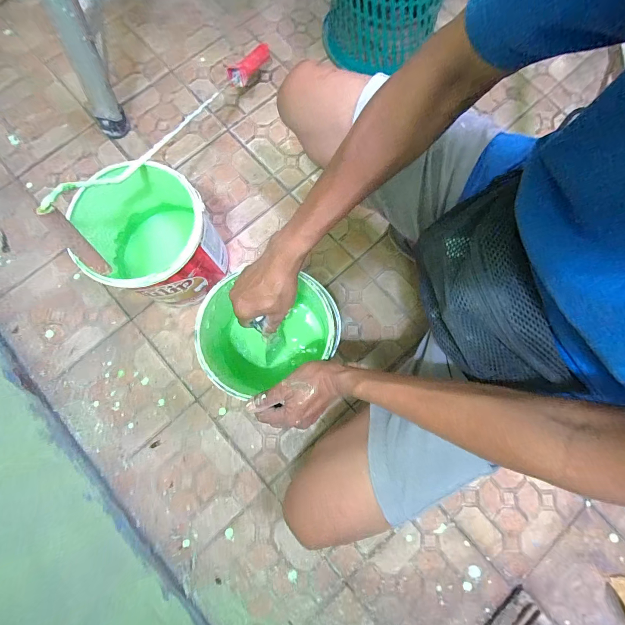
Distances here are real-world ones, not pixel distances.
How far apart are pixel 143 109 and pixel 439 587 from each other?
109.1 centimetres

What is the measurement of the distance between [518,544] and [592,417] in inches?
19.62

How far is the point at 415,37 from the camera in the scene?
0.635 meters

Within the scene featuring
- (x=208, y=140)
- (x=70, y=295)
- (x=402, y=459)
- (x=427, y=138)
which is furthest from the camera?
(x=208, y=140)

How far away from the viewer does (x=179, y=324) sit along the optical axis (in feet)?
1.942

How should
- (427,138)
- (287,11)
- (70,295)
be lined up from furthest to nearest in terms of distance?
(287,11) > (70,295) > (427,138)

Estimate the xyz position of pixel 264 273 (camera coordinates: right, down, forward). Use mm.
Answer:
(-54, -43, 343)

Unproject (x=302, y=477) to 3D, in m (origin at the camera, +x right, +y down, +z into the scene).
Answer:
(-0.013, 0.222, 0.417)

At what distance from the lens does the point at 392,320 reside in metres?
0.605

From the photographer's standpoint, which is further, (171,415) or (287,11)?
(287,11)

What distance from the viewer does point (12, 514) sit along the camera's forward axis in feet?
1.250

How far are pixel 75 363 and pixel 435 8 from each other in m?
0.955

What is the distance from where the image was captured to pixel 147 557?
494 mm

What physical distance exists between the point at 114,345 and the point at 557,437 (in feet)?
2.156

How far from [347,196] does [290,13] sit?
2.439 ft

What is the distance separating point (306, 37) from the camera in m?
0.722

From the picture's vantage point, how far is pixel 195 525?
52.5cm

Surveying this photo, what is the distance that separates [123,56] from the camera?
712 millimetres

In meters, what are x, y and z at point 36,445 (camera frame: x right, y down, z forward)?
(-0.426, 0.205, 0.480)

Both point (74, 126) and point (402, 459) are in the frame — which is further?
point (74, 126)

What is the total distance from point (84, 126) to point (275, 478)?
2.658ft

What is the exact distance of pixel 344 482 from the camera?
0.380m

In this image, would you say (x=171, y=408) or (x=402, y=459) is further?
(x=171, y=408)
